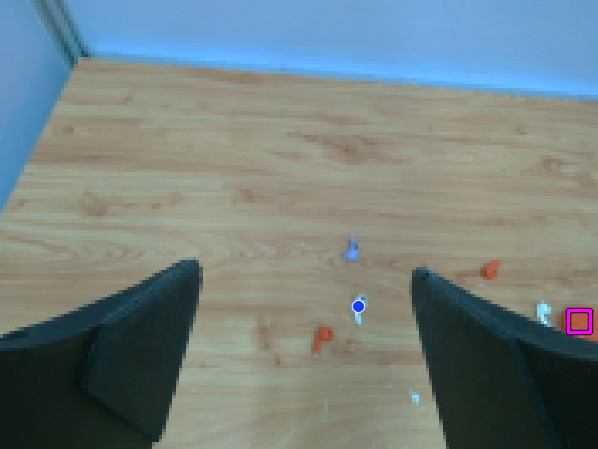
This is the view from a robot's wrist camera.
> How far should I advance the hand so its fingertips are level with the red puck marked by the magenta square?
10 cm
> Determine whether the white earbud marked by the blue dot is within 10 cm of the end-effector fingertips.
no
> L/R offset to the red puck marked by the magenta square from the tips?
31 cm to the right
